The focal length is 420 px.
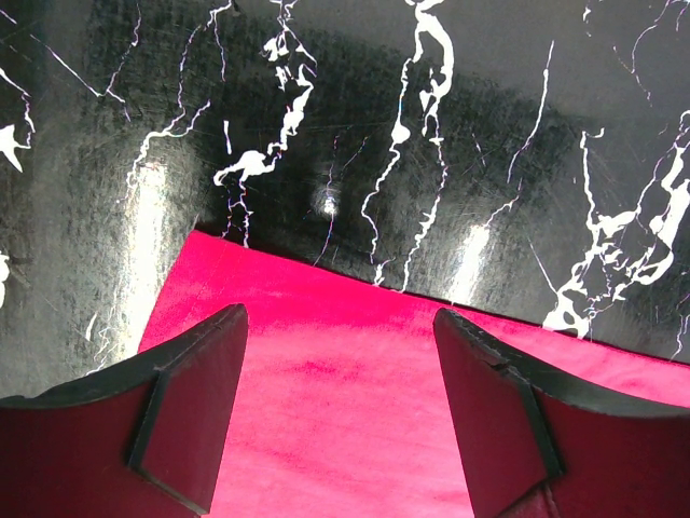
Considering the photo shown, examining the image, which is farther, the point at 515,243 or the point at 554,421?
the point at 515,243

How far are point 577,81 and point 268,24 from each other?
120 millimetres

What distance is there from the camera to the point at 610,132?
0.575 ft

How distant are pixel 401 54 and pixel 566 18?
65 mm

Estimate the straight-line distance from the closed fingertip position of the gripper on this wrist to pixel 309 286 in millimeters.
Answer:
28

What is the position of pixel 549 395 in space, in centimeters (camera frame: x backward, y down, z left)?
(-7.4, 2.3, -3.6)

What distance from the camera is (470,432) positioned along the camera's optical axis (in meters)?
0.111

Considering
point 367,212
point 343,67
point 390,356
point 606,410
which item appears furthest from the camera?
point 390,356

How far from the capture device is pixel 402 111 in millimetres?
156

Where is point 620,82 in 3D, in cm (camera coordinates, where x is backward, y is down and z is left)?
(-16.9, -7.3, -11.1)

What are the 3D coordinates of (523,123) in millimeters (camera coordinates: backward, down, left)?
(-167, -56, -71)

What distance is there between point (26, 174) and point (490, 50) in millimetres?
169

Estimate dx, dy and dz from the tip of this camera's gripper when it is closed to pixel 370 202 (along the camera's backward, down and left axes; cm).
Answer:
(-1.7, -4.3, -1.1)

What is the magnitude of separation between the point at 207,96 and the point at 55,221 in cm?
7.0

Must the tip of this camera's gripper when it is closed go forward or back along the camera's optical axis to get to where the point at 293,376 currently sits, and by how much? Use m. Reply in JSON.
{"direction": "forward", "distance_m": 0.037}

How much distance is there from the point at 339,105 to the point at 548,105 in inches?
3.33

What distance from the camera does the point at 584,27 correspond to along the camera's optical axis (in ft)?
0.519

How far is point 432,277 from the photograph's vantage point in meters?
0.184

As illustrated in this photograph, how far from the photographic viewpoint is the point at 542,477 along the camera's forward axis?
71 millimetres

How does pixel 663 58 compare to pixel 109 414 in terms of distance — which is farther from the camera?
pixel 663 58

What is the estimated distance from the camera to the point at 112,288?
15.9 cm

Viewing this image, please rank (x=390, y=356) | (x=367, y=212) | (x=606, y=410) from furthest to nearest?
1. (x=390, y=356)
2. (x=367, y=212)
3. (x=606, y=410)

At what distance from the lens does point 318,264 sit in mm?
172

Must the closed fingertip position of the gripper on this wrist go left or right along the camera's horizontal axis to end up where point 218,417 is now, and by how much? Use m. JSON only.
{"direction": "left", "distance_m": 0.034}

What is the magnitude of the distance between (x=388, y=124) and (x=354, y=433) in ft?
0.469

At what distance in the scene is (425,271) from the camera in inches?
7.16

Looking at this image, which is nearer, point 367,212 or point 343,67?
point 343,67
